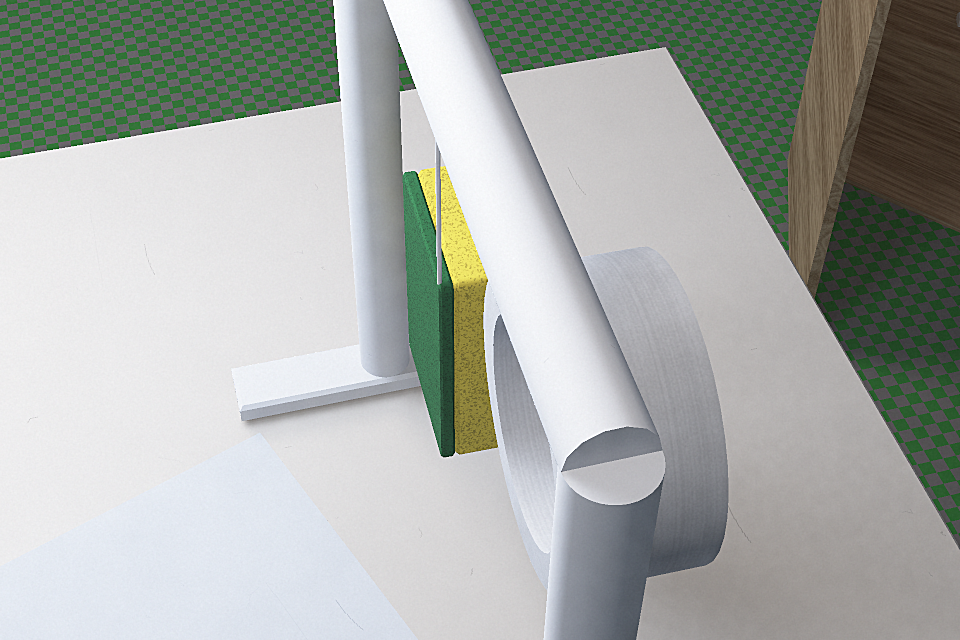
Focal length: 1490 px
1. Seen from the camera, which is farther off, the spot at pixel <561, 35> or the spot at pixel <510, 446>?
spot at pixel <561, 35>
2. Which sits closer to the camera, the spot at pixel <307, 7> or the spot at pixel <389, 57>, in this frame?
spot at pixel <389, 57>
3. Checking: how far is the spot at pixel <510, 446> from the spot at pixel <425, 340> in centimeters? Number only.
13.7
